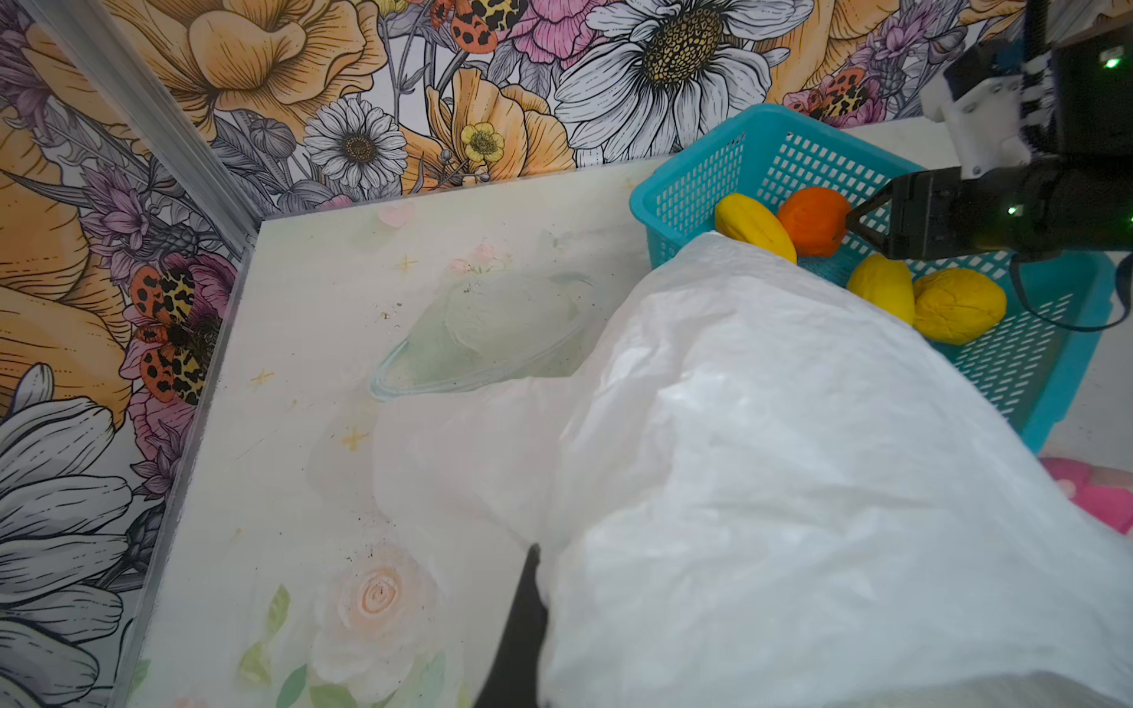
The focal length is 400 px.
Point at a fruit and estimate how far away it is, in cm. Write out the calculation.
Location: (745, 222)
Opposite edges: (716, 208), (789, 237)
Span in the image = √((789 − 716)² + (237 − 208)²) = 79 px
True span ≈ 8.7 cm
Depth = focal length × true span ÷ span in the image = 400 × 8.7 ÷ 79 = 44.1 cm
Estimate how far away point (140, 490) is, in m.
0.384
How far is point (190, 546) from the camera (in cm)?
34.6
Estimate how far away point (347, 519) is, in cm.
35.4
